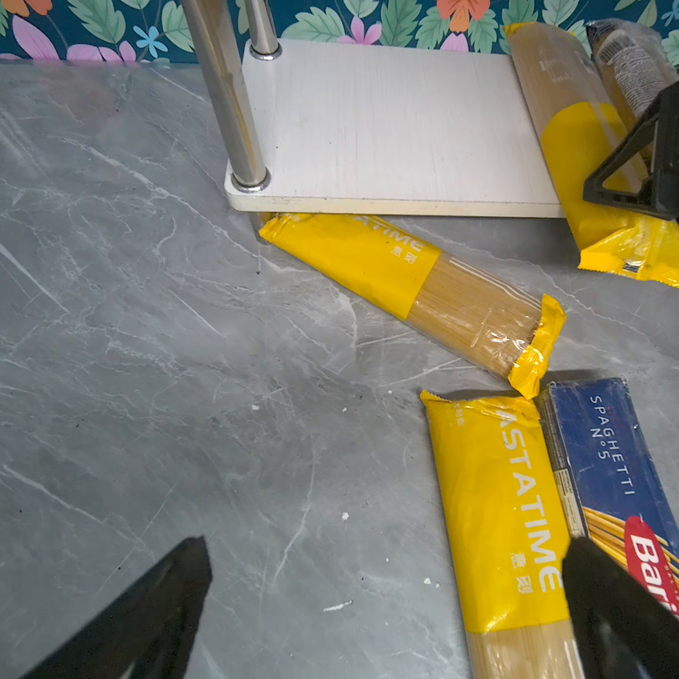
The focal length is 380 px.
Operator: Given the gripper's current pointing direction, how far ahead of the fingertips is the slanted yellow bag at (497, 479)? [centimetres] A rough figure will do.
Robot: roughly 14 centimetres
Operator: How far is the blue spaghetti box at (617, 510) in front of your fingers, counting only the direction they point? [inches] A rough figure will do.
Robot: roughly 5 inches
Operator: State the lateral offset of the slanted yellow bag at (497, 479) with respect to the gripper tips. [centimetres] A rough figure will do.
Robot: 8 centimetres to the right
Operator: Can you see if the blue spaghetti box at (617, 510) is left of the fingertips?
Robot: nope
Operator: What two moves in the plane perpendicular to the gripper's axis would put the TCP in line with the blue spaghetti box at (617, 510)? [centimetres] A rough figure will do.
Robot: 16 centimetres to the right, 12 centimetres down
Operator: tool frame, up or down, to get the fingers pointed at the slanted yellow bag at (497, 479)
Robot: down
